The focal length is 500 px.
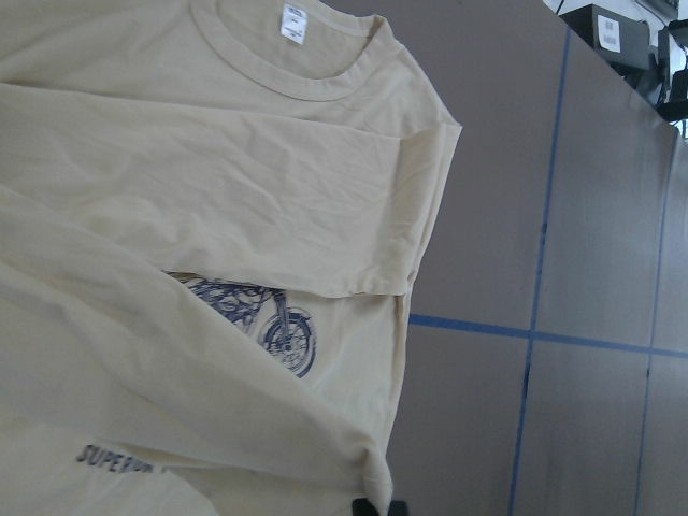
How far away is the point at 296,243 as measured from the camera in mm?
378

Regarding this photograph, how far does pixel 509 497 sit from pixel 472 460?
0.096m

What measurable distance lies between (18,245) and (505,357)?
494 millimetres

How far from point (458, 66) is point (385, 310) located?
263 mm

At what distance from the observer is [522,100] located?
0.586 meters

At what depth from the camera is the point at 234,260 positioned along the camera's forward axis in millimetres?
337

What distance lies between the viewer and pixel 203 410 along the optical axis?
0.648 ft

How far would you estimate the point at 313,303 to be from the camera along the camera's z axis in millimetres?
387

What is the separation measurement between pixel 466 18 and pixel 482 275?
0.268 metres

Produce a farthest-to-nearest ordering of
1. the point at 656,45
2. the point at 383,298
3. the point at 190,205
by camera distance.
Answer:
1. the point at 656,45
2. the point at 383,298
3. the point at 190,205

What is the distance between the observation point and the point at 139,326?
8.26 inches

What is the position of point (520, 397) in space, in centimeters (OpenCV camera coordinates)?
(20.9, 16.2, 59.4)

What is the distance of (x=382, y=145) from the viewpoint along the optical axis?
1.446 ft

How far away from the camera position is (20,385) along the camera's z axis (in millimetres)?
213

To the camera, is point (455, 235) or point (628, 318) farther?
point (628, 318)

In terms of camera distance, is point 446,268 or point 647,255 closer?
point 446,268

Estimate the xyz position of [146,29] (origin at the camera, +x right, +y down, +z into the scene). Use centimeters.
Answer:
(-12.2, -14.3, 30.9)

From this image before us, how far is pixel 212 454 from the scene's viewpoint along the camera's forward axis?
19.9 centimetres

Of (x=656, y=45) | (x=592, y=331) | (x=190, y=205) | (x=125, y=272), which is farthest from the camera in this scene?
(x=656, y=45)

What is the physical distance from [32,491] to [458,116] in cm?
46.3

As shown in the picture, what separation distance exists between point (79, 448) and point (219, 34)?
0.276 m

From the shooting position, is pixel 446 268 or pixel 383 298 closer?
pixel 383 298

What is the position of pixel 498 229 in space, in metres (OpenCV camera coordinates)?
(0.172, -0.035, 0.558)
